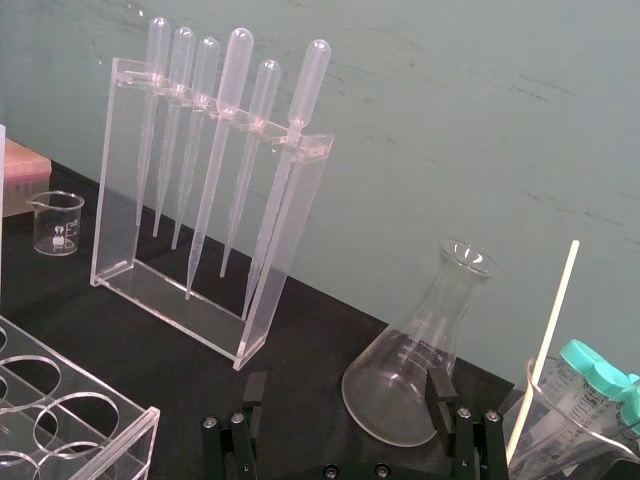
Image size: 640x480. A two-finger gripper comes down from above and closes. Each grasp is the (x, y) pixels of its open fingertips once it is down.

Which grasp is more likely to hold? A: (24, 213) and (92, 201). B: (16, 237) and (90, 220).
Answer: B

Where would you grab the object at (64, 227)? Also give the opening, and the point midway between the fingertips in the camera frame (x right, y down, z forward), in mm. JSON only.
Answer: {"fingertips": [[14, 227], [95, 229]], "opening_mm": 63, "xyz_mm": [-249, -17, 365]}

